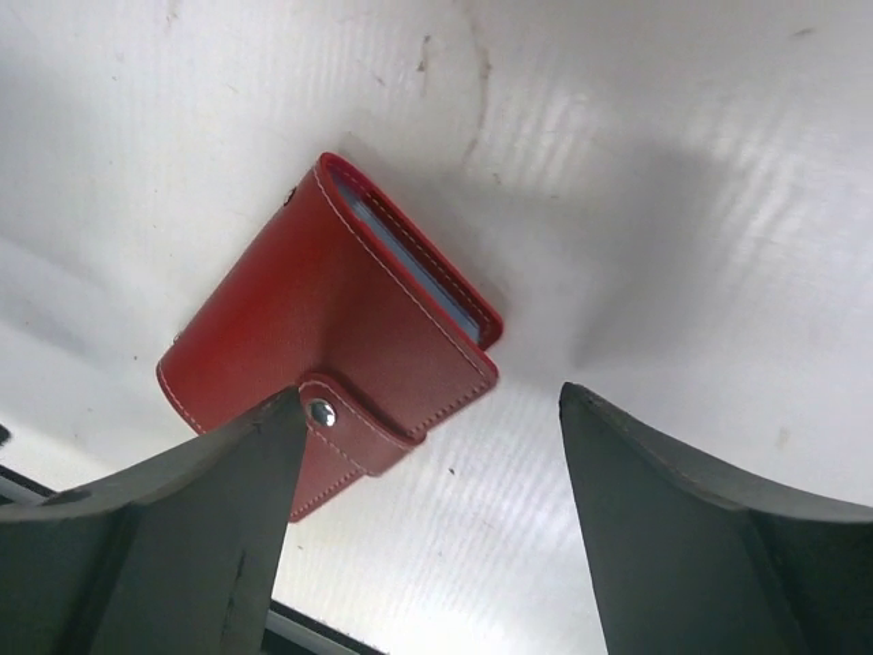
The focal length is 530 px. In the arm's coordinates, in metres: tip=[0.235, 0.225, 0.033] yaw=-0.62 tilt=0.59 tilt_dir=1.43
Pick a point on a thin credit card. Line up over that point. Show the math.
Thin credit card: pixel (359, 205)
Spot straight below the gripper: (435, 393)
Error right in the picture ≈ -0.024 m
Error up in the picture ≈ 0.051 m
Picture right, in the arm's axes = (cos(yaw), sin(yaw)) = (cos(-0.62), sin(-0.62)) = (0.814, -0.581)
Picture up, in the arm's axes = (-sin(yaw), cos(yaw)) = (0.581, 0.814)
Move = error right × picture right + error up × picture up = -0.024 × (0.814, -0.581) + 0.051 × (0.581, 0.814) = (0.010, 0.055) m
New position = tip + move = (0.235, 0.225) + (0.010, 0.055) = (0.245, 0.280) m
Length of the move = √(0.010² + 0.055²) = 0.056 m
Lined up to begin with (within 0.02 m)? 0.056 ≥ 0.02, so no
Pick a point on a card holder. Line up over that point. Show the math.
Card holder: pixel (319, 310)
Spot straight below the gripper: (435, 393)
Error right in the picture ≈ -0.034 m
Error up in the picture ≈ 0.021 m
Picture right, in the arm's axes = (cos(yaw), sin(yaw)) = (cos(-0.62), sin(-0.62)) = (0.814, -0.581)
Picture up, in the arm's axes = (-sin(yaw), cos(yaw)) = (0.581, 0.814)
Move = error right × picture right + error up × picture up = -0.034 × (0.814, -0.581) + 0.021 × (0.581, 0.814) = (-0.015, 0.037) m
New position = tip + move = (0.235, 0.225) + (-0.015, 0.037) = (0.220, 0.262) m
Length of the move = √((-0.015)² + 0.037²) = 0.040 m
Lined up to begin with (within 0.02 m)? 0.040 ≥ 0.02, so no
